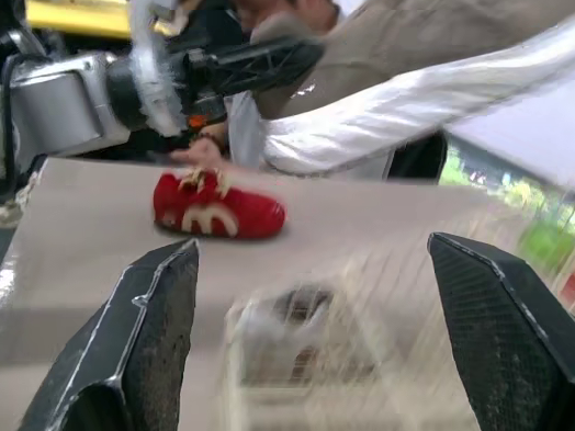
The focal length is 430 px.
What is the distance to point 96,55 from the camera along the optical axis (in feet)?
0.93

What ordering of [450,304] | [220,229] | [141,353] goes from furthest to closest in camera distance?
[220,229] > [450,304] > [141,353]

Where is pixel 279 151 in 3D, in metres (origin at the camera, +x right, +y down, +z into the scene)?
(-0.006, -0.043, 0.291)

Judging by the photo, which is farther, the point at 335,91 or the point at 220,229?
the point at 220,229

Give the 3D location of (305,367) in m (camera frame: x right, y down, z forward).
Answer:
(0.014, 0.121, 0.346)

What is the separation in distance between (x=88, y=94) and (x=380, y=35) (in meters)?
0.20

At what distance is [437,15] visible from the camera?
279 mm

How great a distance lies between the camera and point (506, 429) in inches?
2.81

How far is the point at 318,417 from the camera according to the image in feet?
1.06

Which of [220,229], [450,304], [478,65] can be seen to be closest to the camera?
[450,304]

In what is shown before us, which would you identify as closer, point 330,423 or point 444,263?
point 444,263

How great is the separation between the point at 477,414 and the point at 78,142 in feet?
0.92

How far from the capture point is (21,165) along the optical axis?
0.907 ft

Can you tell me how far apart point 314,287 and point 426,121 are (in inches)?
5.77

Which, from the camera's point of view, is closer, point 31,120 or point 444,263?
point 444,263

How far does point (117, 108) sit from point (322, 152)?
13.9 cm

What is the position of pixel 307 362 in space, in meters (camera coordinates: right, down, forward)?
(0.015, 0.116, 0.344)

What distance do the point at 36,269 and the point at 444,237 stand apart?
407mm

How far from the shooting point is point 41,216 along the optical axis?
1.543 ft

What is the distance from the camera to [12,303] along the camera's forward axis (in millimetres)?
357

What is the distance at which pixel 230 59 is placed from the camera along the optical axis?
0.931 feet

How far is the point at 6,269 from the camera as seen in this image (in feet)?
1.28

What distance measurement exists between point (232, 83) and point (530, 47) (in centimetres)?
19.0
